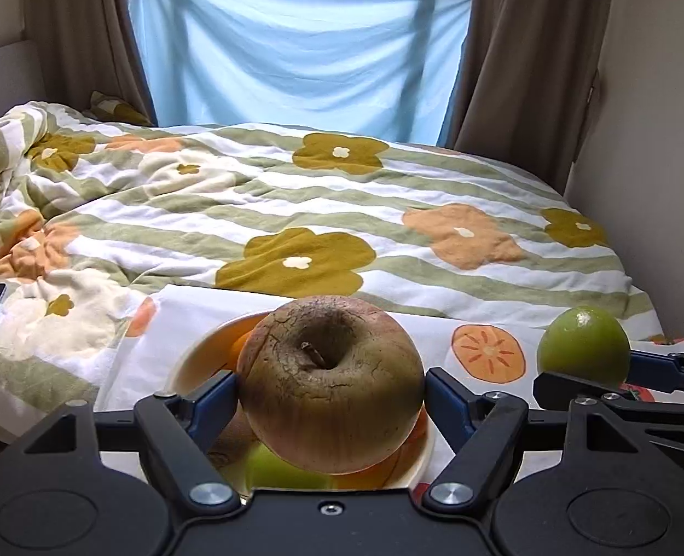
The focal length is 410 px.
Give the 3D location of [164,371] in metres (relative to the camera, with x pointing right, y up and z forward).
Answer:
(-0.151, -0.080, 0.321)

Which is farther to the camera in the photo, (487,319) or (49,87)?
(49,87)

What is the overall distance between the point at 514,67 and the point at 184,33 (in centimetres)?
123.1

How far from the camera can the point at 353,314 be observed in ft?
0.473

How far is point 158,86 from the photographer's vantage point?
4.601 ft

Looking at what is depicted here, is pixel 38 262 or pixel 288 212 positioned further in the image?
pixel 288 212

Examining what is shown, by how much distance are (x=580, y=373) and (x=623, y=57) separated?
145.0cm

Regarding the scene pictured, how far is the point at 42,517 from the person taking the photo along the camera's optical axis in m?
0.043

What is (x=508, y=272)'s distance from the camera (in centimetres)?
83.6

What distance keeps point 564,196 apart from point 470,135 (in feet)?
1.497

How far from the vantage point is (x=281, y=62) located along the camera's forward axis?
1.391m

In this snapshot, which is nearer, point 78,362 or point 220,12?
point 78,362

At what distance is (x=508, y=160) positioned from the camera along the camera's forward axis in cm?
146.1

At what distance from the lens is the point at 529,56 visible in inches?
46.53

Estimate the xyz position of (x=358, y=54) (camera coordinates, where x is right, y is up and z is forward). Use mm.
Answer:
(67, 846, 1384)

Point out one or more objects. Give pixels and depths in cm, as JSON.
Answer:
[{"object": "striped floral duvet", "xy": [338, 211], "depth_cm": 91.9}, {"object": "cracked brown apple", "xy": [331, 386], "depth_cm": 12.6}]

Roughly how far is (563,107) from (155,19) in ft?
5.262

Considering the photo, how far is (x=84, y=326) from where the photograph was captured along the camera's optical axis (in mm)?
567
